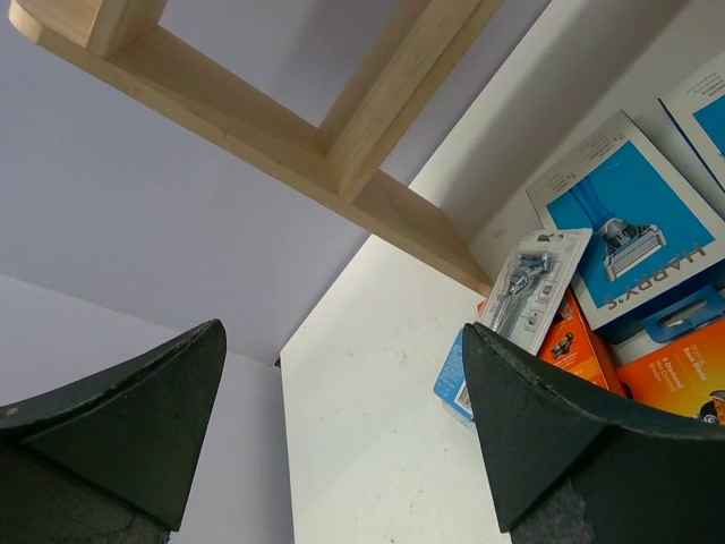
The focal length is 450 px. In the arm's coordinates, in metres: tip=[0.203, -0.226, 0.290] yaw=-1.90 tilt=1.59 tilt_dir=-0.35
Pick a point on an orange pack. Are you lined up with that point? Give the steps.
Orange pack: at (677, 379)
Where the gripper would land, going straight down: (700, 490)
Offset right in the picture ≈ 0.024 m, after correcting for the viewing angle (in raw pixels, the point is left of the landing spot)
Offset up in the picture ≈ 0.059 m
Picture right, in the arm's axes = (cos(yaw), sin(yaw)) = (cos(-1.90), sin(-1.90)) = (-0.323, -0.946)
Picture up, in the arm's axes = (-sin(yaw), cos(yaw)) = (0.946, -0.323)
Move = offset right · picture right + offset up · picture up = 0.024 · (-0.323, -0.946) + 0.059 · (0.946, -0.323) = (0.048, -0.042) m
Target = tip + move = (0.203, -0.226) + (0.048, -0.042) = (0.251, -0.268) m
Length of the move = √(0.048² + (-0.042)²) = 0.064 m
Lined up (within 0.02 m)? 0.064 ≥ 0.02, so no
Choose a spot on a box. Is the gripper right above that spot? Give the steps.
Box: at (655, 248)
Where the gripper would land, going straight down: (700, 490)
Offset right in the picture ≈ 0.053 m, after correcting for the viewing angle (in raw pixels, the point is left of the landing spot)
Offset up in the picture ≈ 0.151 m
Picture right, in the arm's axes = (cos(yaw), sin(yaw)) = (cos(-1.90), sin(-1.90)) = (-0.323, -0.946)
Picture up, in the arm's axes = (-sin(yaw), cos(yaw)) = (0.946, -0.323)
Move = offset right · picture right + offset up · picture up = 0.053 · (-0.323, -0.946) + 0.151 · (0.946, -0.323) = (0.126, -0.099) m
Target = tip + move = (0.203, -0.226) + (0.126, -0.099) = (0.329, -0.325) m
Length of the move = √(0.126² + (-0.099)²) = 0.160 m
Lined up (within 0.02 m)? 0.160 ≥ 0.02, so no
